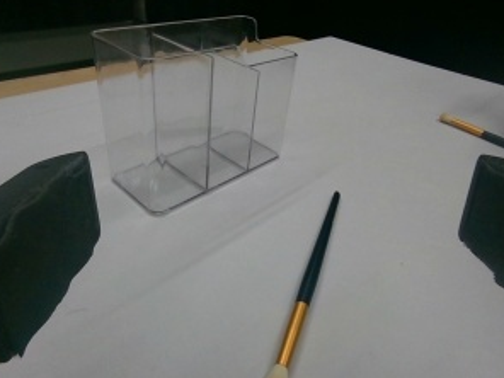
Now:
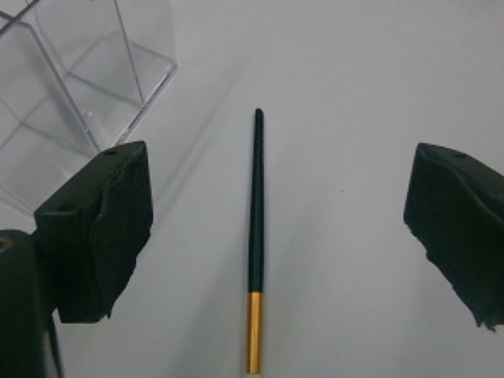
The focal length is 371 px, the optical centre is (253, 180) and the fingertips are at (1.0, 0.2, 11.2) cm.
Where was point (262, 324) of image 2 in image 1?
[302, 327]
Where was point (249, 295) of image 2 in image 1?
[296, 304]
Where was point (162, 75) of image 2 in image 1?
[267, 158]
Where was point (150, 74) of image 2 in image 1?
[260, 155]
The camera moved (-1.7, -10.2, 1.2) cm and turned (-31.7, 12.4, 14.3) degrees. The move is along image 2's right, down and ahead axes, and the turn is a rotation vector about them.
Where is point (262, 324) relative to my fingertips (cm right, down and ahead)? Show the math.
Same point in image 1: (302, 327)
Lens distortion: small
With the camera's turn undone = (302, 327) rotated by (31.7, -12.4, -14.3) degrees = (227, 109)
Shift in y = 109 - 324 = -215 px
Pixels from centre = 109 - 180 = -71 px
Depth = (focal length × move down - pixels from centre × move ahead) / shift = (371 × (-10.2) - (-71) × 1.2) / (-215) = (-3784.2 - (-85.2)) / (-215) = -3699 / (-215) = 17.2 cm
Right of the camera = (x - centre x) × depth / focal length = (262 - 253) × 17.2 / 371 = 0.4 cm
Down from the camera = (y - centre y) × depth / focal length = (324 - 180) × 17.2 / 371 = 6.7 cm
From the fingertips = (right, down, depth) - fingertips = (0.4, 6.7, 17.2) - (1.0, 0.2, 11.2) = (-0.6, 6.5, 6.0) cm
Between the fingers? no
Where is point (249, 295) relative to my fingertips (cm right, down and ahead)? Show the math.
Same point in image 1: (296, 304)
Lens distortion: small
With the camera's turn undone = (296, 304) rotated by (31.7, -12.4, -14.3) degrees = (217, 90)
Shift in y = 90 - 295 = -205 px
Pixels from centre = 90 - 180 = -90 px
Depth = (focal length × move down - pixels from centre × move ahead) / shift = (371 × (-10.2) - (-90) × 1.2) / (-205) = (-3784.2 - (-108)) / (-205) = -3676.2 / (-205) = 17.9 cm
Right of the camera = (x - centre x) × depth / focal length = (249 - 253) × 17.9 / 371 = -0.2 cm
Down from the camera = (y - centre y) × depth / focal length = (295 - 180) × 17.9 / 371 = 5.5 cm
From the fingertips = (right, down, depth) - fingertips = (-0.2, 5.5, 17.9) - (1.0, 0.2, 11.2) = (-1.2, 5.3, 6.7) cm
Between the fingers? no
